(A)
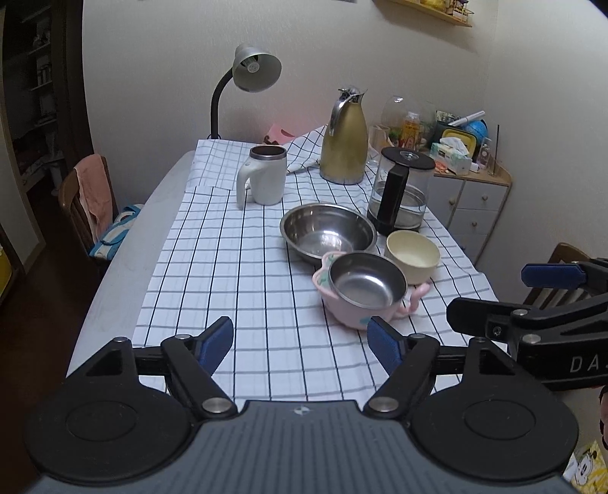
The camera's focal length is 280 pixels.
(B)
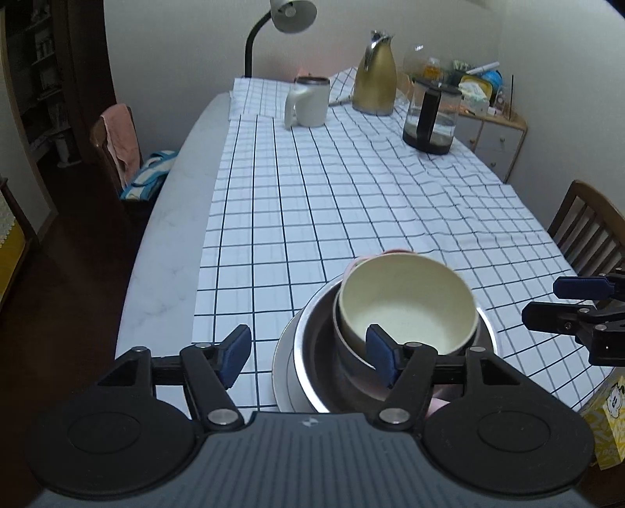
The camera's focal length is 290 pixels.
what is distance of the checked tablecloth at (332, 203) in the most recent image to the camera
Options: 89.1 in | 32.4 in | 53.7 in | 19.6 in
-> 19.6 in
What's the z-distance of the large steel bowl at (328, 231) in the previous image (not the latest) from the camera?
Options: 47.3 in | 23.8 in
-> 23.8 in
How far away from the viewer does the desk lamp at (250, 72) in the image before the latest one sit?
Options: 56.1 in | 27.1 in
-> 27.1 in
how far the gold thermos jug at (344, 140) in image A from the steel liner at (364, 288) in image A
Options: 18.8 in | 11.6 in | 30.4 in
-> 18.8 in
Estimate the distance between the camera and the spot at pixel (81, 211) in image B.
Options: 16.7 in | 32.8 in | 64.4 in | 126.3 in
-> 64.4 in
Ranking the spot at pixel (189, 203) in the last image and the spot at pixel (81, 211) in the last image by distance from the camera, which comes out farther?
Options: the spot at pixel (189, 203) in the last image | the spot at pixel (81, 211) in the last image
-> the spot at pixel (81, 211) in the last image
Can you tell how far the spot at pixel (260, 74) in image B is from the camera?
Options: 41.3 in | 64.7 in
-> 41.3 in
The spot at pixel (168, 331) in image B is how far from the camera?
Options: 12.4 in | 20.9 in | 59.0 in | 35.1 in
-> 12.4 in
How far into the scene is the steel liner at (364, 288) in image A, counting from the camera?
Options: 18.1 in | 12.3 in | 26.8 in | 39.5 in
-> 18.1 in
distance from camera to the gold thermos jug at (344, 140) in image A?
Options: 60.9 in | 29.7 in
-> 29.7 in
